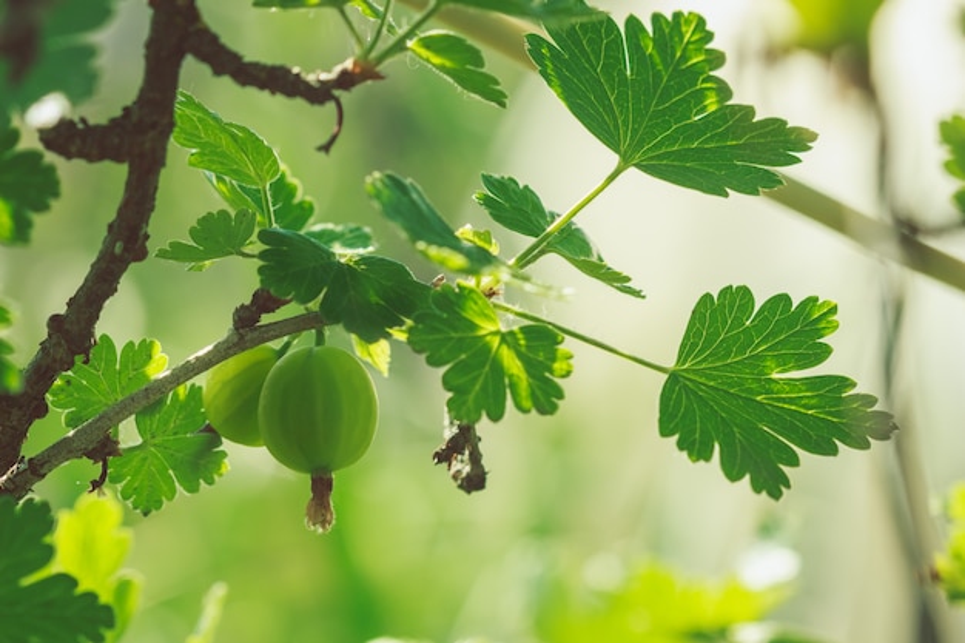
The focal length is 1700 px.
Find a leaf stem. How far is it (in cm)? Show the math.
Position in the image: (580, 336)
Edge pixels: (492, 301), (669, 372)
Size in the image = √((669 - 492)² + (372 - 301)²) = 191 px
Real size ≈ 2.4 cm
Depth = focal length × real size / size in the image = 1700 × 2.4 / 191 = 21.4 cm
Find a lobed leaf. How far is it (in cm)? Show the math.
Position in the image: (663, 102)
Edge pixels: (531, 34), (780, 179)
Size in the image = √((780 - 531)² + (179 - 34)²) = 288 px
Real size ≈ 4.0 cm
Depth = focal length × real size / size in the image = 1700 × 4.0 / 288 = 23.6 cm
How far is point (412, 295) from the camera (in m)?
0.214
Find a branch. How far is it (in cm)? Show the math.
Position in the image: (276, 73)
Edge pixels: (188, 51), (381, 77)
Size in the image = √((381 - 188)² + (77 - 51)²) = 195 px
Real size ≈ 2.3 cm
Depth = focal length × real size / size in the image = 1700 × 2.3 / 195 = 20.1 cm
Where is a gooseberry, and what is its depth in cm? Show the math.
Position in the image: (318, 418)
Edge pixels: (318, 347), (318, 528)
Size in the image = 528 - 347 = 181 px
Real size ≈ 2.3 cm
Depth = focal length × real size / size in the image = 1700 × 2.3 / 181 = 21.6 cm
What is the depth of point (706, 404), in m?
0.230
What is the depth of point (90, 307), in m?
0.197
